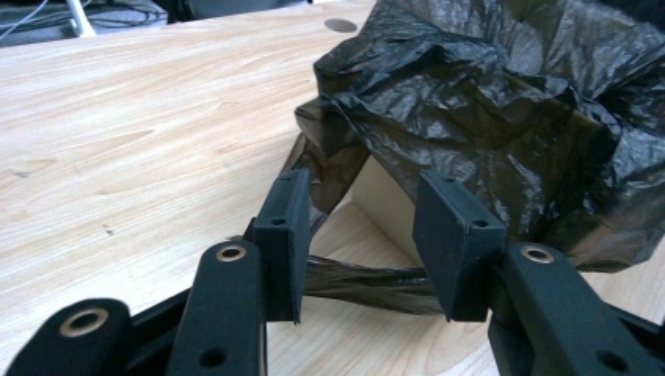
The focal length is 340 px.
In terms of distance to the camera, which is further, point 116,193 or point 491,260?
point 116,193

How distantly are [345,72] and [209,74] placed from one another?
0.258 metres

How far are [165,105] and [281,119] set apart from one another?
0.360ft

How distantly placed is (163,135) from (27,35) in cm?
176.4

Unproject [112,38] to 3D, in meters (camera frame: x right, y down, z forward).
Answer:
(-0.253, -0.173, 0.389)

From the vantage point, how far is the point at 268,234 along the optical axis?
0.075 meters

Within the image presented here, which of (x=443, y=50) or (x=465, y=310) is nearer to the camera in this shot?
(x=465, y=310)

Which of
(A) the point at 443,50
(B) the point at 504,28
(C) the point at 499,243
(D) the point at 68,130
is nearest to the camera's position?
(C) the point at 499,243

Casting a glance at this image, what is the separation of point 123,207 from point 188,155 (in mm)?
65

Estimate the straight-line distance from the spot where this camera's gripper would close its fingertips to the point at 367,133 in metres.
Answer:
0.054

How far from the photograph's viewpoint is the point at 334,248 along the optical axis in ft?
0.783

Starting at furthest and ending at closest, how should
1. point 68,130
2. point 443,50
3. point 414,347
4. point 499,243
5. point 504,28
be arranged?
point 68,130 > point 504,28 > point 414,347 > point 443,50 > point 499,243

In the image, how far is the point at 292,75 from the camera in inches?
15.29

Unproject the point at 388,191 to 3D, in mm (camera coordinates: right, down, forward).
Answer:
(38, 3, 228)

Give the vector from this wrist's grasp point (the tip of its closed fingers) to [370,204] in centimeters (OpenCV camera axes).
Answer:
(1.9, 0.6, 13.7)

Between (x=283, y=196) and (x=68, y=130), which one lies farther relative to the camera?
(x=68, y=130)

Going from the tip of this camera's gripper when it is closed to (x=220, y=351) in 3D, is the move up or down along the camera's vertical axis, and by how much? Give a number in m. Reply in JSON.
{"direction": "down", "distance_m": 0.017}

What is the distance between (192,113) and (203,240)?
0.145 m

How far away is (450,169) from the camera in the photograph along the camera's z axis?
15.9 centimetres

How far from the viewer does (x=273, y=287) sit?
3.05 inches

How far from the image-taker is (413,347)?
200mm

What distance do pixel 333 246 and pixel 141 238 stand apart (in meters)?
0.127

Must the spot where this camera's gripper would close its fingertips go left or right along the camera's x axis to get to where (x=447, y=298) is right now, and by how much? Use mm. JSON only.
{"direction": "right", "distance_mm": 18}

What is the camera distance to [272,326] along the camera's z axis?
197 millimetres

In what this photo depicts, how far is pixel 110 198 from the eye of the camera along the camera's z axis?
24.1 centimetres

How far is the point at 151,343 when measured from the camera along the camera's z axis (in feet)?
0.207

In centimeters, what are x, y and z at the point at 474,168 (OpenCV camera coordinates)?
(6.7, -0.9, 15.9)
